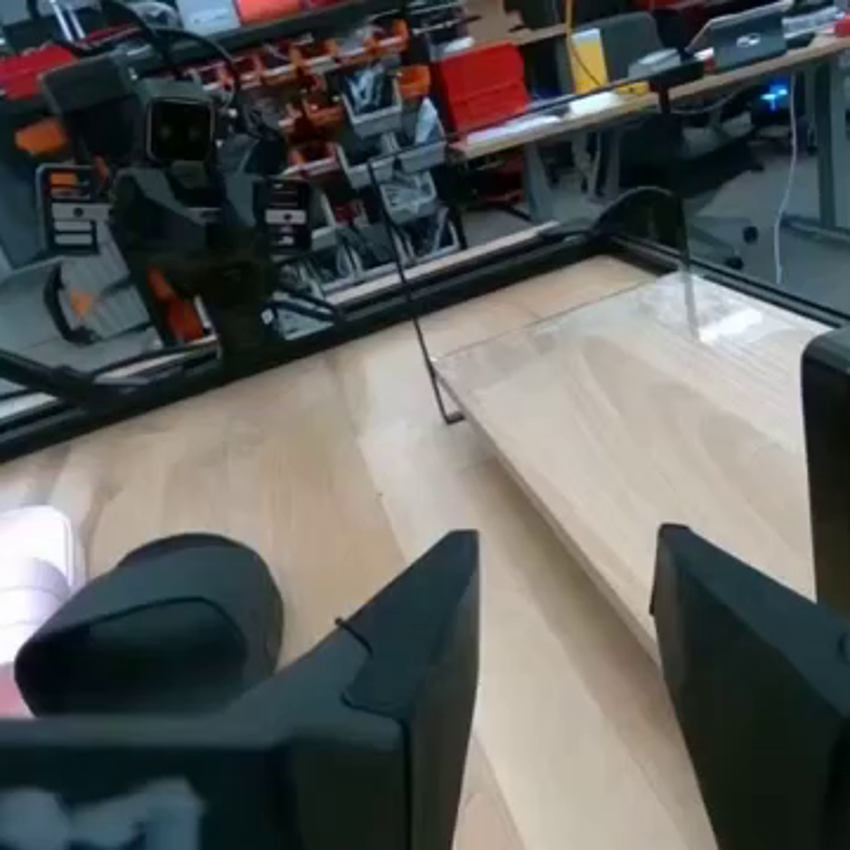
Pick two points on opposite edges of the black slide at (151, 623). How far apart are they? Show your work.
Physical size ≈ 10.2 cm
Edge pixels: (42, 626), (281, 621)
Size in the image = √((281 - 42)² + (626 - 621)²) = 239 px
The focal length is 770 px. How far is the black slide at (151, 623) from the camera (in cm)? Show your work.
Distance = focal length × physical size / size in the image = 770 × 10.2 / 239 = 32.9 cm
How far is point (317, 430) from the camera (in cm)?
58.0
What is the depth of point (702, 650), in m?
0.084
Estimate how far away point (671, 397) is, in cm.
39.7
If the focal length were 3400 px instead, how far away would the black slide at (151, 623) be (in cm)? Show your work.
Distance = focal length × physical size / size in the image = 3400 × 10.2 / 239 = 145.1 cm
